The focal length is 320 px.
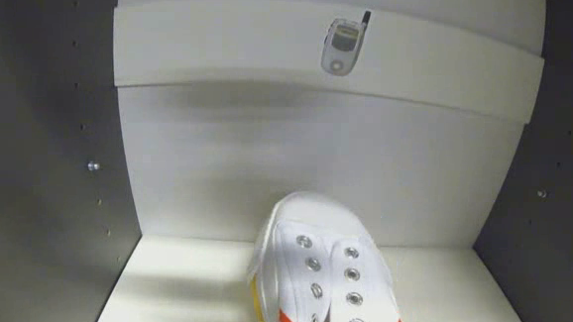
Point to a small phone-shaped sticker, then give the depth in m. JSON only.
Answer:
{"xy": [343, 46], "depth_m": 0.218}

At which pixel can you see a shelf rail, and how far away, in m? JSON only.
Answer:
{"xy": [246, 46], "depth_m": 0.218}

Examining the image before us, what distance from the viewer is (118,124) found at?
9.34 inches

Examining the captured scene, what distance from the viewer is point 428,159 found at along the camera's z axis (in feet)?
0.843

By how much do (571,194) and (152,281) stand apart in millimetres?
343

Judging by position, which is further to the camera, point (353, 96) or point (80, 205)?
point (353, 96)

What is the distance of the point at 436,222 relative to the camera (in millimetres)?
288

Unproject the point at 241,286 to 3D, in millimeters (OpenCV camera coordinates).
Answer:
(-37, 113, 238)

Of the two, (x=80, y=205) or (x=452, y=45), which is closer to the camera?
(x=80, y=205)

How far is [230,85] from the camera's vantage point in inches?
9.10

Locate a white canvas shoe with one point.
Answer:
(335, 283)

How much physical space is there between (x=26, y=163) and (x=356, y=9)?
9.07 inches

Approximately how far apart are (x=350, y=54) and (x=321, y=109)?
2.04 inches

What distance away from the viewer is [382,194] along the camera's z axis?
0.274 metres

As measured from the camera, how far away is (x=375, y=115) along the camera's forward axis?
9.52 inches

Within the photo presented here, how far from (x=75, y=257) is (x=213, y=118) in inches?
5.93

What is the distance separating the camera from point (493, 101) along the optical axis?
0.231 metres

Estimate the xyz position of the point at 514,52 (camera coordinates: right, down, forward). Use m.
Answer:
(0.186, -0.114, 0.209)

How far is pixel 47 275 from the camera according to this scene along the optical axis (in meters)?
0.133
